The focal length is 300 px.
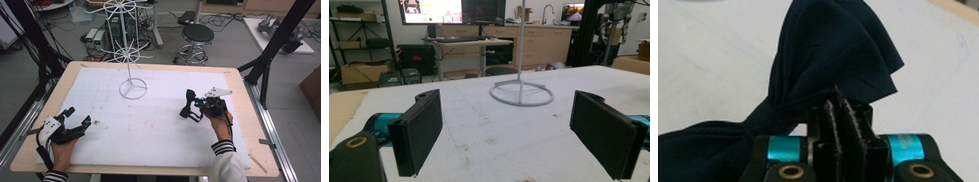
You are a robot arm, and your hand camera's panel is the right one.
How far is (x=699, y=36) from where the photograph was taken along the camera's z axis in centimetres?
26.8

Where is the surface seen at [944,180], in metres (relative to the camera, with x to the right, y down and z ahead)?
(0.029, 0.020, 0.067)

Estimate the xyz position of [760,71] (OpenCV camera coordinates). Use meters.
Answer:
(-0.048, -0.016, 0.247)

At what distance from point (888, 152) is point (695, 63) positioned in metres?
0.210

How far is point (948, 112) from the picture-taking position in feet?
0.789

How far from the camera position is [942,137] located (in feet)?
0.730

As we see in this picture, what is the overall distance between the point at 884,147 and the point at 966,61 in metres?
0.243

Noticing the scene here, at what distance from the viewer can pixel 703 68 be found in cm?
24.2

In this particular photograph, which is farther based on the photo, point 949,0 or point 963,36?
point 949,0

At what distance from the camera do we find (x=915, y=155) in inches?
3.27

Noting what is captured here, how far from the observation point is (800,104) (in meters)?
0.134

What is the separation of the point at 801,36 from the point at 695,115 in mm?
118

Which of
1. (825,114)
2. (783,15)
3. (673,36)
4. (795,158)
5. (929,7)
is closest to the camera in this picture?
(795,158)

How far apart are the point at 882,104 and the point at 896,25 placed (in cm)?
11.0

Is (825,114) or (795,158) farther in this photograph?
(825,114)

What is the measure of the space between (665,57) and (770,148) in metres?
0.202

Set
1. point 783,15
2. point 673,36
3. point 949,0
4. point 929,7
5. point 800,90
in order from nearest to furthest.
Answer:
point 800,90, point 673,36, point 783,15, point 929,7, point 949,0

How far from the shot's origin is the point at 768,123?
0.139 meters

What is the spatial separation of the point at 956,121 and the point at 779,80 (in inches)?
6.40

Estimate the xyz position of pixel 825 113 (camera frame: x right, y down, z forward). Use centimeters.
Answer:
(0.3, 0.8, 10.9)

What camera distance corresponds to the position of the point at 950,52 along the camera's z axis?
0.956ft

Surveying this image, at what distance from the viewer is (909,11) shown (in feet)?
1.086
